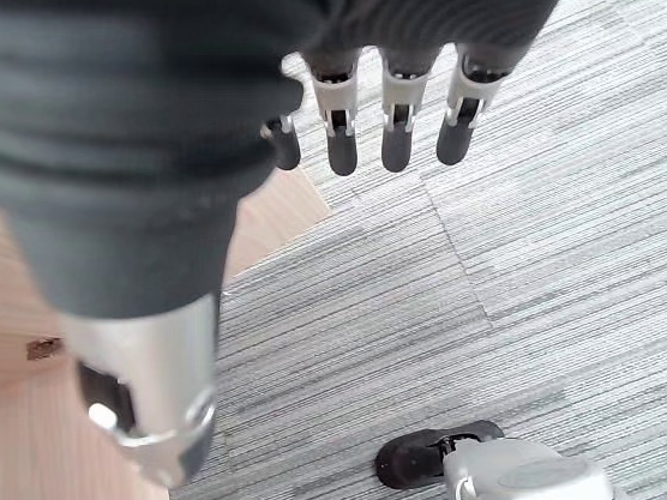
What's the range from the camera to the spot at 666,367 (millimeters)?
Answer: 487 mm.
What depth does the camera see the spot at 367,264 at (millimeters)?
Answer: 601 mm.
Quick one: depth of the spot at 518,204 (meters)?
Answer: 0.589 m.
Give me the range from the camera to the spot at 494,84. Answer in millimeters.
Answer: 133 mm.
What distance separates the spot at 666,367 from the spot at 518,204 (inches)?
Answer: 11.1 in.
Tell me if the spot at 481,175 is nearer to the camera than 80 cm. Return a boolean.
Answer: True
